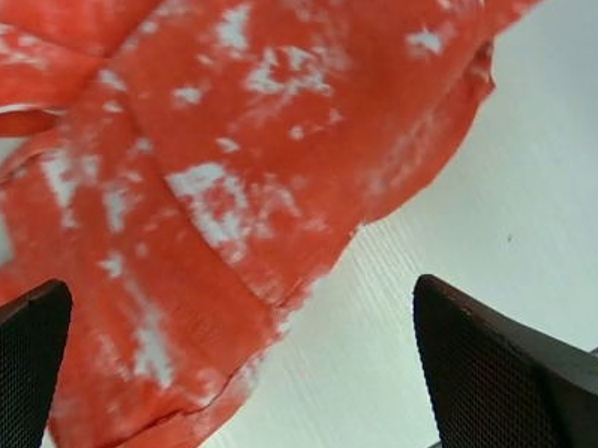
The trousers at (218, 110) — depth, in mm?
268 mm.

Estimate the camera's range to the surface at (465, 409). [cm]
11.7 cm.

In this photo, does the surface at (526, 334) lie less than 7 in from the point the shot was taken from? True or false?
True.

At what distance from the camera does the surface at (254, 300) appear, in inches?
11.2 in.

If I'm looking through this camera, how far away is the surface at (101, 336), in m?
0.288 m.

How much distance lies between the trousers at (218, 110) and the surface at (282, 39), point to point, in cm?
4.3 cm.

